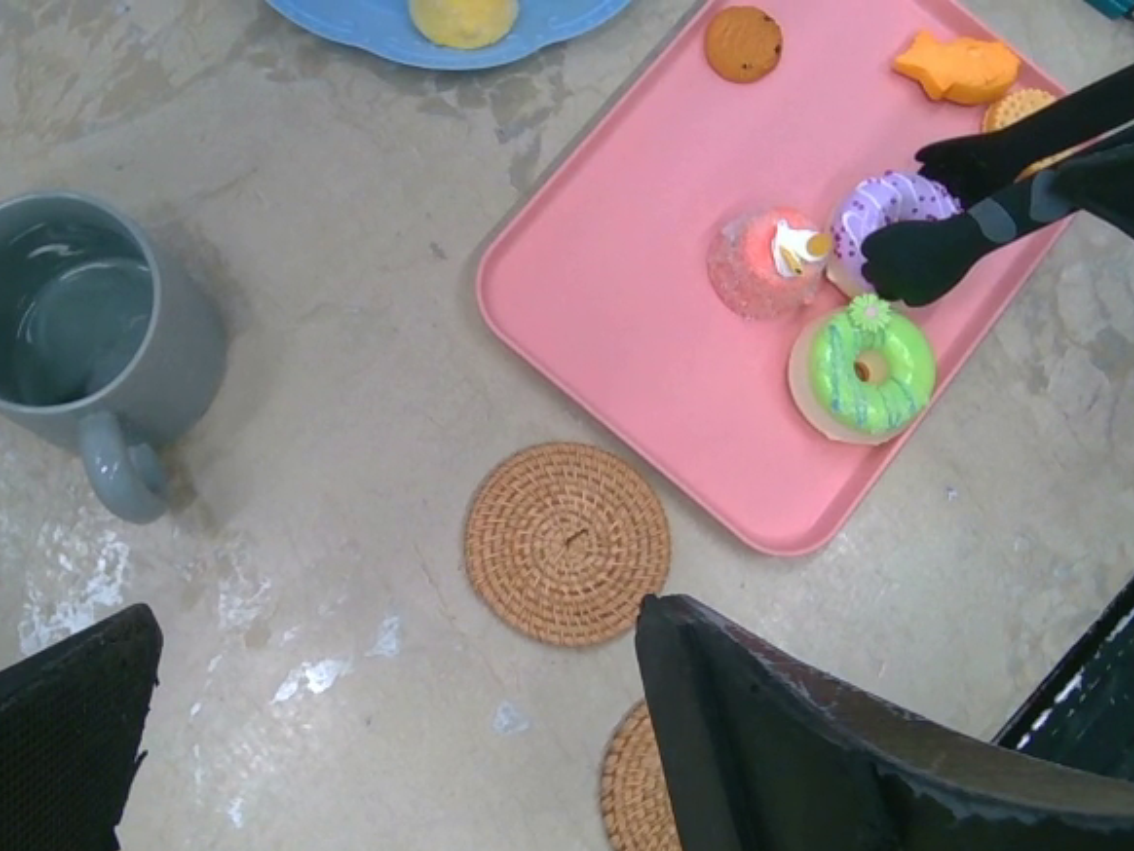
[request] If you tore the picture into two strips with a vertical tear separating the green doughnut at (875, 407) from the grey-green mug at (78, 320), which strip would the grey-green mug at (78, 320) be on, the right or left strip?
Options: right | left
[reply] left
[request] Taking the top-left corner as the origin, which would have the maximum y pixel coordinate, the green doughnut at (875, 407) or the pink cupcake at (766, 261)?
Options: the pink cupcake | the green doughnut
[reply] the green doughnut
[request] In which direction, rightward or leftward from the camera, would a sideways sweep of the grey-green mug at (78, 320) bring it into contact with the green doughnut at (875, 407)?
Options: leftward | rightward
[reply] rightward
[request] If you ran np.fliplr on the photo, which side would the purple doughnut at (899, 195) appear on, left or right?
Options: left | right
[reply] left
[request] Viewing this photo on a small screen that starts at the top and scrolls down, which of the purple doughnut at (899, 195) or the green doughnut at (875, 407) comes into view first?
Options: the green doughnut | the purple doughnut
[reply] the purple doughnut
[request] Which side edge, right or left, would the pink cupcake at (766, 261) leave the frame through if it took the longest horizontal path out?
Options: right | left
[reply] left
